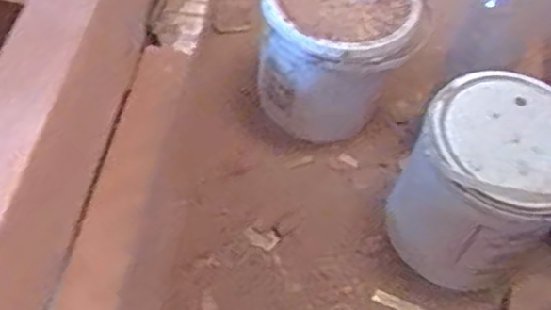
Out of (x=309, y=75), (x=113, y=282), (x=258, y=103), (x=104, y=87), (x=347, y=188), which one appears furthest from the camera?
(x=258, y=103)

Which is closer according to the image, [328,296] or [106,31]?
[106,31]

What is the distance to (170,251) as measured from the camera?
89.4 centimetres

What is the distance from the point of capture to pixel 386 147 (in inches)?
40.33

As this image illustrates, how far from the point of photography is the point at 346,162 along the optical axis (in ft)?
3.295

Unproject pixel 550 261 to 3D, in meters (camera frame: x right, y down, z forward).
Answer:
(0.337, 0.131, 0.920)

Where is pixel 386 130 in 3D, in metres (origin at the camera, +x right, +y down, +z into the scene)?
(0.157, -0.035, 1.044)

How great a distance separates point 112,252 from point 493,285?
1.936 ft

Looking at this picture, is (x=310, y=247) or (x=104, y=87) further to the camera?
(x=310, y=247)

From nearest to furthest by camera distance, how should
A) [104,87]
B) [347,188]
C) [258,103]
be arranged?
1. [104,87]
2. [347,188]
3. [258,103]

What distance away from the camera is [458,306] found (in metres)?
0.899

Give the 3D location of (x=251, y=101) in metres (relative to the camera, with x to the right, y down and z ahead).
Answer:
(-0.035, -0.079, 1.082)

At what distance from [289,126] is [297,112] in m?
0.048

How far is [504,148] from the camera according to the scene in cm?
80.0

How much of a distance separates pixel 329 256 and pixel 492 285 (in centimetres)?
19.6

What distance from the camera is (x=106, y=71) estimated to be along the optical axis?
45.9 cm

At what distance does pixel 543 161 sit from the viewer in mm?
783

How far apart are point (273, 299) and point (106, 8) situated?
534mm

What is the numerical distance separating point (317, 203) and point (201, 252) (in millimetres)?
169

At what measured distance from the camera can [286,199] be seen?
961 mm

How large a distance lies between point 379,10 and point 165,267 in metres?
0.402

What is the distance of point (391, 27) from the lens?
0.854 meters

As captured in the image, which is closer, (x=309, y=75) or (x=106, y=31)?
(x=106, y=31)
